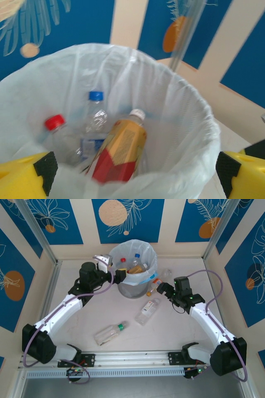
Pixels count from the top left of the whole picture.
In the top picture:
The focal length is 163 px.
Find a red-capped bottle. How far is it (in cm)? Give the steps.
Pixel: (56, 124)
Endpoints: (56, 115), (74, 165)
Size in the image = sqrt((74 - 56)^2 + (165 - 115)^2) = 53 px
Real size ≈ 9.1 cm
Depth = focal length * real size / size in the image = 163 * 9.1 / 53 = 28.0 cm
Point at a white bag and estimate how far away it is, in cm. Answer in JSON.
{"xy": [174, 103], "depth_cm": 28.5}
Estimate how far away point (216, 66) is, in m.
0.688
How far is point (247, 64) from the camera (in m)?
0.604
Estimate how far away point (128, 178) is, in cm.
21.9
